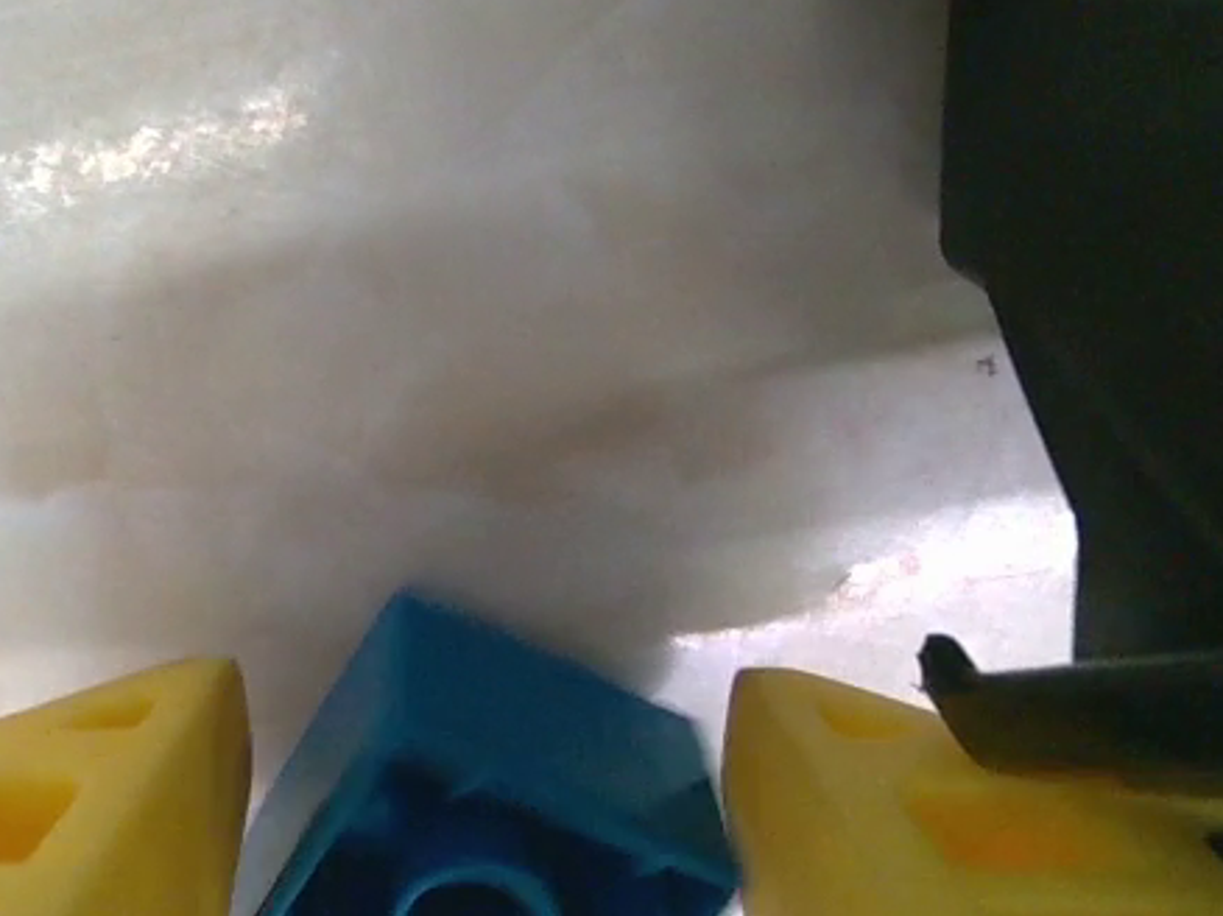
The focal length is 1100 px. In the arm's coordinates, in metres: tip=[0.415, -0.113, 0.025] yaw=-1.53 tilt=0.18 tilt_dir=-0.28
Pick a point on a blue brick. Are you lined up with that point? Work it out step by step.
Blue brick: at (484, 839)
Where the gripper would land: (487, 717)
Error right in the image ≈ -0.001 m
Error up in the image ≈ -0.001 m
Image right, in the arm's axes = (cos(yaw), sin(yaw)) = (cos(-1.53), sin(-1.53)) = (0.041, -0.999)
Image up, in the arm's axes = (-sin(yaw), cos(yaw)) = (0.999, 0.041)
Move = error right × image right + error up × image up = -0.001 × (0.041, -0.999) + (-0.001) × (0.999, 0.041) = (-0.001, 0.001) m
Target = tip + move = (0.415, -0.113) + (-0.001, 0.001) = (0.414, -0.112) m
Length of the move = √((-0.001)² + 0.001²) = 0.001 m
Lined up (within 0.02 m)? 0.001 < 0.02, so yes
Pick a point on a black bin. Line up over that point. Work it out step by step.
Black bin: at (1168, 196)
Where the gripper would land: (487, 717)
Error right in the image ≈ 0.036 m
Error up in the image ≈ 0.050 m
Image right, in the arm's axes = (cos(yaw), sin(yaw)) = (cos(-1.53), sin(-1.53)) = (0.041, -0.999)
Image up, in the arm's axes = (-sin(yaw), cos(yaw)) = (0.999, 0.041)
Move = error right × image right + error up × image up = 0.036 × (0.041, -0.999) + 0.050 × (0.999, 0.041) = (0.051, -0.034) m
Target = tip + move = (0.415, -0.113) + (0.051, -0.034) = (0.466, -0.147) m
Length of the move = √(0.051² + (-0.034)²) = 0.061 m
Lined up to begin with (within 0.02 m)? 0.061 ≥ 0.02, so no
